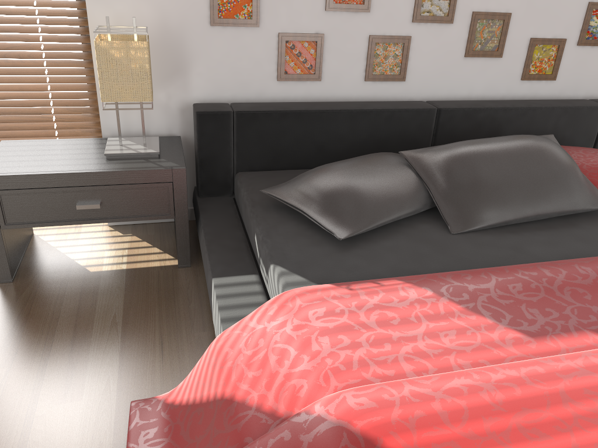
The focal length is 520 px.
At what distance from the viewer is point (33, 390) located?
145cm

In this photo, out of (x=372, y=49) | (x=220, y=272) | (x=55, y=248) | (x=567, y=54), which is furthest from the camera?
(x=567, y=54)

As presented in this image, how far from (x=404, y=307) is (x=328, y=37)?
1.39 metres

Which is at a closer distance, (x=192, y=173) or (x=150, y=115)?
(x=150, y=115)

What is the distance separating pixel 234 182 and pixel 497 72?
55.1 inches

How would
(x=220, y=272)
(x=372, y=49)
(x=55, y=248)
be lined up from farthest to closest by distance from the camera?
(x=372, y=49)
(x=55, y=248)
(x=220, y=272)

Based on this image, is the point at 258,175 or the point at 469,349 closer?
the point at 469,349

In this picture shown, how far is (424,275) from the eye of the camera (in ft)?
4.83

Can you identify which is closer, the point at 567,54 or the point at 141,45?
the point at 141,45

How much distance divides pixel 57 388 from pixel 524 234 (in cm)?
157

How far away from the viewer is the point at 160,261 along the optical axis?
83.1 inches

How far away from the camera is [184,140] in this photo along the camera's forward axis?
2.30 meters

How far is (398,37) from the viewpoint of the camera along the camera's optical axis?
2.32m

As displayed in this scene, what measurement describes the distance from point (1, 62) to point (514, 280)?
2.22m

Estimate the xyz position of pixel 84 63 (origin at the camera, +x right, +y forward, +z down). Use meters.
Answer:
(-0.96, 2.31, -0.72)

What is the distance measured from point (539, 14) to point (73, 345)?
2442 millimetres

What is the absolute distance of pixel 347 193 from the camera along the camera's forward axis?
1750 mm

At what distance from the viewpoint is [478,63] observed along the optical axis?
2.48m

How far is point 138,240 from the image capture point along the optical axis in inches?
88.8

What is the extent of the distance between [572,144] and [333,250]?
1.67 meters

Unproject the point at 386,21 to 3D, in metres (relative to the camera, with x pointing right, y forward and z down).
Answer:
(0.39, 2.28, -0.89)

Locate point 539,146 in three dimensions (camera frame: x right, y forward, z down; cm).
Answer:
(92, 198, -30)

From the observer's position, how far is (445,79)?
2476 mm
